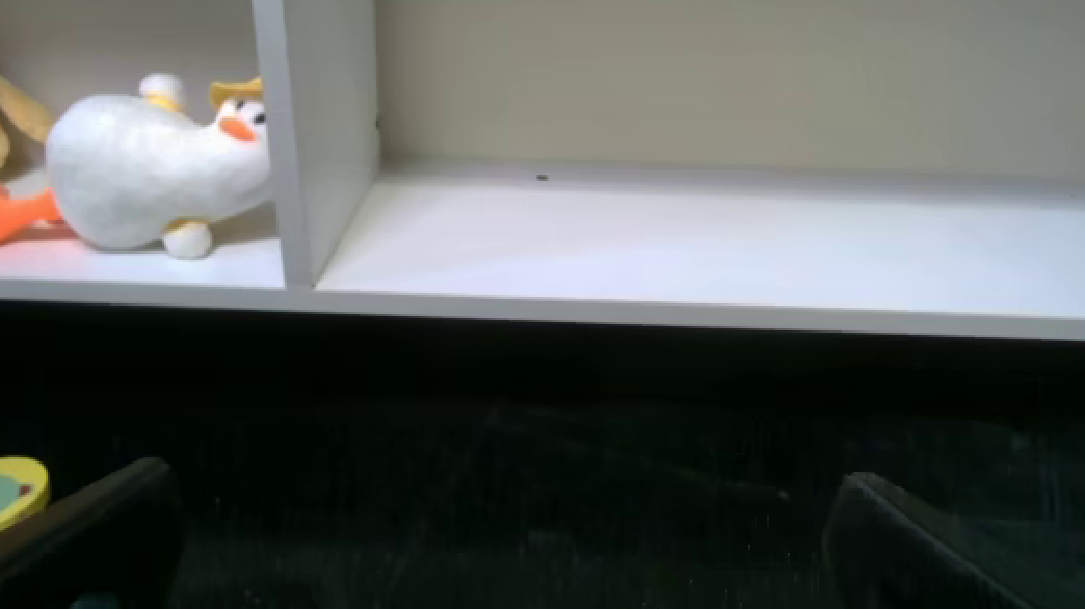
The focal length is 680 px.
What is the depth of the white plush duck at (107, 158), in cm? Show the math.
Actual size ≈ 7.5 cm
Edge pixels: (105, 248), (110, 96)
Apparent size = √((110 − 105)² + (248 − 96)²) = 152 px
Depth = focal length × actual size / apparent size = 680 × 7.5 / 152 = 33.6 cm
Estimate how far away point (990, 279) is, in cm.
34.0
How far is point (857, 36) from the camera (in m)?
0.44
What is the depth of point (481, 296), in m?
0.31
